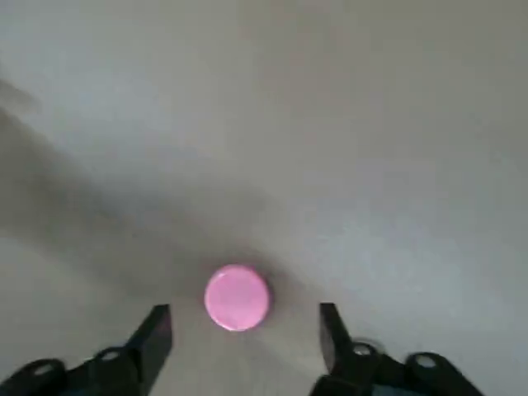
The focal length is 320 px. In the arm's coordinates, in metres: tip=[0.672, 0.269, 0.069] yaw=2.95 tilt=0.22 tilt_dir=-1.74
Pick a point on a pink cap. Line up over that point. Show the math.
Pink cap: pixel (238, 297)
Going straight down, the gripper lands at: (252, 292)
Offset right in the picture ≈ -0.010 m
Offset up in the picture ≈ -0.003 m
Picture right, in the arm's axes = (cos(yaw), sin(yaw)) = (cos(2.95), sin(2.95)) = (-0.982, 0.190)
Picture up, in the arm's axes = (-sin(yaw), cos(yaw)) = (-0.190, -0.982)
Move = offset right × picture right + offset up × picture up = -0.010 × (-0.982, 0.190) + (-0.003) × (-0.190, -0.982) = (0.010, 0.001) m
New position = tip + move = (0.672, 0.269) + (0.010, 0.001) = (0.682, 0.270) m
Distance to move = √(0.010² + 0.001²) = 0.010 m
Lined up before moving (within 0.02 m)? 0.010 < 0.02, so yes
